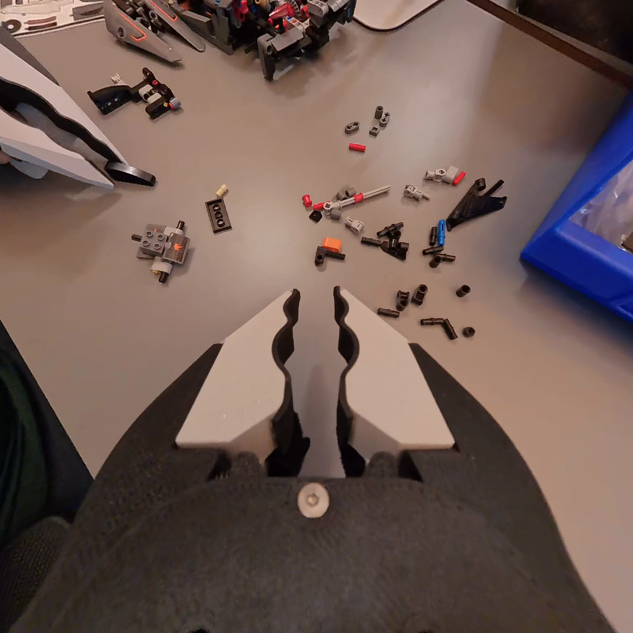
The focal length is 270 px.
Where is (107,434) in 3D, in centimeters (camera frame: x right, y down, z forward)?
(-14.4, 8.1, 18.4)

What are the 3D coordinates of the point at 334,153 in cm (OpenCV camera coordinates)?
(1.7, -15.5, 25.3)

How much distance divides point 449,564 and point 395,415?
0.03m

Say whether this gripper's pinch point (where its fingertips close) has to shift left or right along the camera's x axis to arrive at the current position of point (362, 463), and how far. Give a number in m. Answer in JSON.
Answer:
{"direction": "right", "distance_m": 0.030}

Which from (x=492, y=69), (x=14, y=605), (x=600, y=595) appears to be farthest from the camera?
(x=492, y=69)

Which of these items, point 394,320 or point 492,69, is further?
point 492,69

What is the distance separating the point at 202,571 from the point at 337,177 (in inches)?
10.50

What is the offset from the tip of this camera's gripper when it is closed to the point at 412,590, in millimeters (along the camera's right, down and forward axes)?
(14, 56, -113)

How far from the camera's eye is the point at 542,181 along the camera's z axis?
240 millimetres

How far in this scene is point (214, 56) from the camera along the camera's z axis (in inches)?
11.60

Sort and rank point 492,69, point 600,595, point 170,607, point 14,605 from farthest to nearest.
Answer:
point 492,69, point 14,605, point 600,595, point 170,607

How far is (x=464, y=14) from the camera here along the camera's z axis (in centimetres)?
31.0

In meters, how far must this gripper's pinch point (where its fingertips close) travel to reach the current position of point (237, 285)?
0.09

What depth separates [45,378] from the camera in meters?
0.20

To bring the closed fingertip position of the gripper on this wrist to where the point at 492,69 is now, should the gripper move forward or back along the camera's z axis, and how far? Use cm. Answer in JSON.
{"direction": "forward", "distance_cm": 13.0}

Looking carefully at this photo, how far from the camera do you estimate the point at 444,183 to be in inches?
9.51

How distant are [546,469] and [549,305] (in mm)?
118

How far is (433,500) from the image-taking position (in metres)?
0.05

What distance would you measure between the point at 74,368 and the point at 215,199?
0.567 ft

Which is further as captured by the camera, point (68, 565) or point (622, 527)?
point (622, 527)

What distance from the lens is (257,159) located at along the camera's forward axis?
25.2 centimetres

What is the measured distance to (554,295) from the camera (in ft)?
0.68

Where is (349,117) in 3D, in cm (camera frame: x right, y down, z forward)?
(3.3, -20.0, 26.7)

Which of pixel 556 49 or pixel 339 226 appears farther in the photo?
pixel 556 49

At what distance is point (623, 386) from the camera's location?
0.616 ft

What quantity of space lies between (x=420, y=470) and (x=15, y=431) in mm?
353

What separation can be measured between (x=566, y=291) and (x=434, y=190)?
134 millimetres
